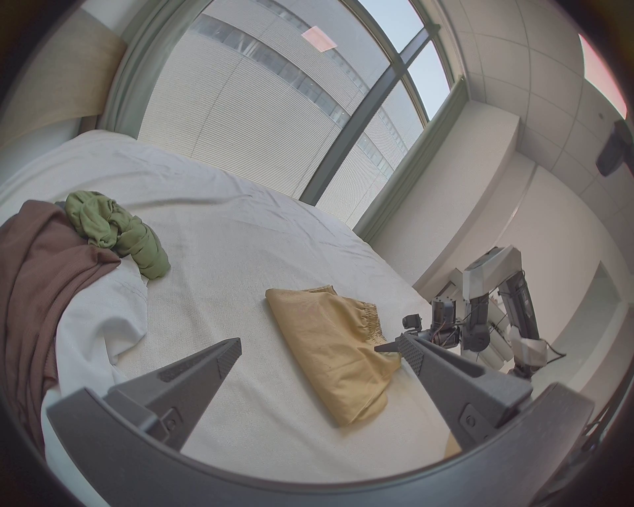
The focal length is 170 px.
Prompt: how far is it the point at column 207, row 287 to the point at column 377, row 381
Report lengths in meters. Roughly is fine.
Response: Best guess: 0.33 meters.

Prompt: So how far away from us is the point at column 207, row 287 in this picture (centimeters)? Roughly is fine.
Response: The camera is 26 centimeters from the point at column 207, row 287.

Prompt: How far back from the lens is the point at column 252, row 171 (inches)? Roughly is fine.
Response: Estimated at 44 inches.

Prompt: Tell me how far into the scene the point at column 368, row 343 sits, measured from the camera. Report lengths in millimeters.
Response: 335 millimeters, roughly.

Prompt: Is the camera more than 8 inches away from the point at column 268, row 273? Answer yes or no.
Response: Yes.

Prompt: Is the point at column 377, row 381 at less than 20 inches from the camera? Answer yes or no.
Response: Yes.

